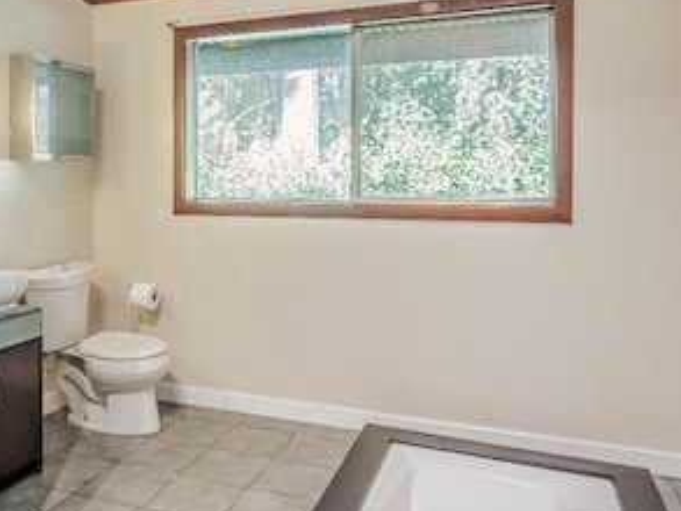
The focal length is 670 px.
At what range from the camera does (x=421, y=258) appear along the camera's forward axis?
3.24 meters

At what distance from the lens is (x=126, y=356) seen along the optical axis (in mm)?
3006

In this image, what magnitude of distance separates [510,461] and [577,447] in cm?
73

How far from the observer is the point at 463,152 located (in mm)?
3225

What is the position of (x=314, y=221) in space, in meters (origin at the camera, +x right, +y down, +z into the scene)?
(-0.14, -0.18, 3.35)

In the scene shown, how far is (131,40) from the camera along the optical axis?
3.45 metres

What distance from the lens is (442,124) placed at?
3.24 m

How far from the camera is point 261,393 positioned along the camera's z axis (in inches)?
139

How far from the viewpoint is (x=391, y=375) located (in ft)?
11.0

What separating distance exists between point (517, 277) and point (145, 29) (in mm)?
2258

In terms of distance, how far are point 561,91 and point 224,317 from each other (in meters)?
1.93

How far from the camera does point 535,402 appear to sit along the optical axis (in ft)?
10.5

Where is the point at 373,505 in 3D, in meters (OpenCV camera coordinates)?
(0.08, 0.77, 2.27)

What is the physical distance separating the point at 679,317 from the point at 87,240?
9.24 ft

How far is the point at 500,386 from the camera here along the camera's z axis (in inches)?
127

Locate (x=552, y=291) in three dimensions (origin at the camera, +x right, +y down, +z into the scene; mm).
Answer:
(872, 129, 3134)

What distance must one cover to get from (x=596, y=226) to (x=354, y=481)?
60.6 inches

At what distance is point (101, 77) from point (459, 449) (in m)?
2.58

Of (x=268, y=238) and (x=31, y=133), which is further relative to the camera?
(x=268, y=238)
